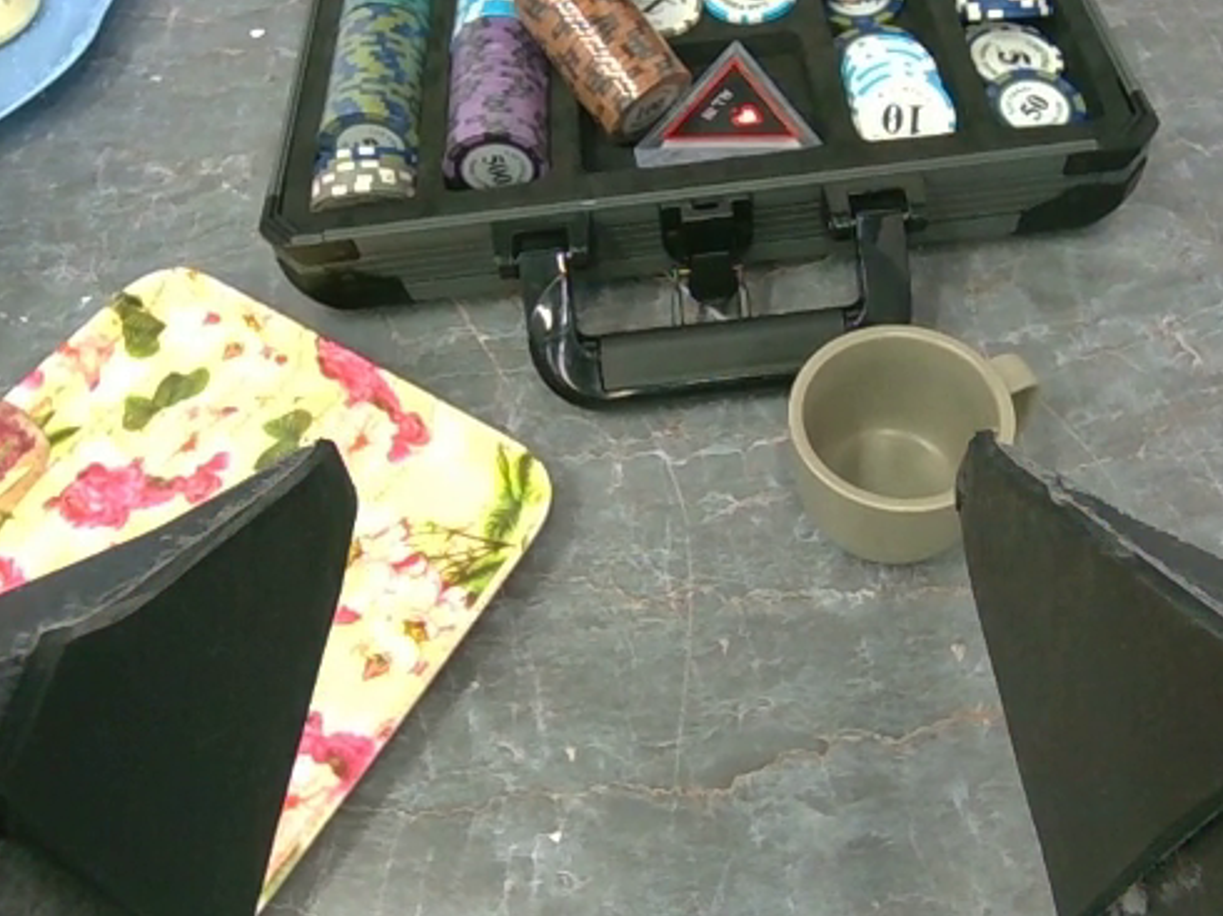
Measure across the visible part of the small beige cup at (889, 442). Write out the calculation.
Physical size ≈ 7.4 cm
Edge pixels: (845, 549), (937, 331)
Size in pixels = √((937 − 845)² + (549 − 331)²) = 237 px
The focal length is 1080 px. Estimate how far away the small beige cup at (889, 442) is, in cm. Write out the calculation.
Distance = focal length × physical size / size in pixels = 1080 × 7.4 / 237 = 33.7 cm
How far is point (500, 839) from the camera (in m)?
0.313
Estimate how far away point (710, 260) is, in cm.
39.9
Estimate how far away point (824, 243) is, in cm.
41.2
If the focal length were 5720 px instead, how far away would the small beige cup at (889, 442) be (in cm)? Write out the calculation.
Distance = focal length × physical size / size in pixels = 5720 × 7.4 / 237 = 178.6 cm
